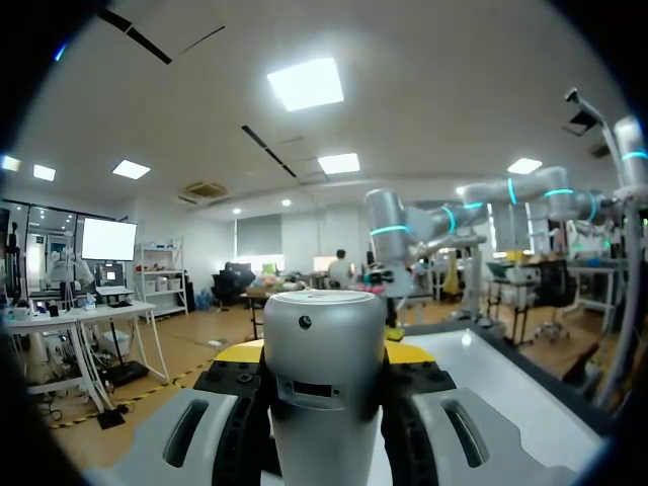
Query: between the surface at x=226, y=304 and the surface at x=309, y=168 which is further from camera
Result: The surface at x=226, y=304
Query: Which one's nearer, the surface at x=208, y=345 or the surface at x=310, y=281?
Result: The surface at x=208, y=345
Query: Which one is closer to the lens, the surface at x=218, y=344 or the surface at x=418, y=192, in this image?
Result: The surface at x=218, y=344
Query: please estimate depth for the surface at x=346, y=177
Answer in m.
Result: ~3.9 m
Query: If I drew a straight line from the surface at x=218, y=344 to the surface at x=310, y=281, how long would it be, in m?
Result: ~2.8 m
